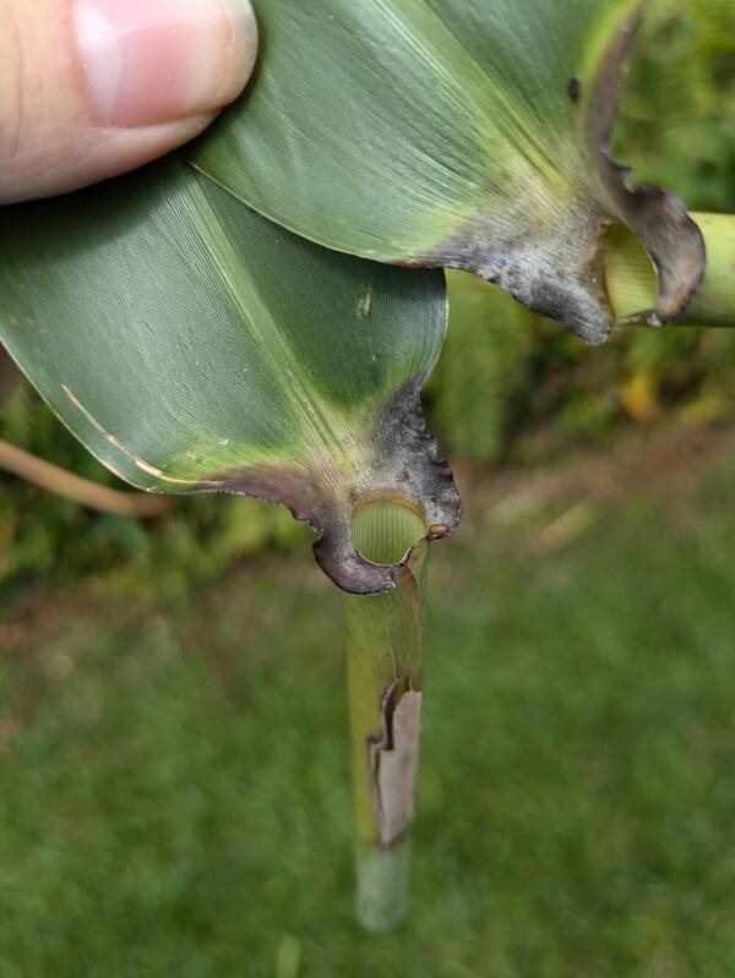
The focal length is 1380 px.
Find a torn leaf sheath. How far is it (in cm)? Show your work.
Location: (386, 703)
Opposite edges: (381, 847), (418, 546)
Apparent span = sqrt((418 - 381)**2 + (847 - 546)**2) = 303 px
True span ~ 3.6 cm
Depth = focal length * true span / apparent span = 1380 * 3.6 / 303 = 16.4 cm
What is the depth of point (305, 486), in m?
0.140
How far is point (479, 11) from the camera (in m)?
0.135
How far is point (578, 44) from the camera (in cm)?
13.1
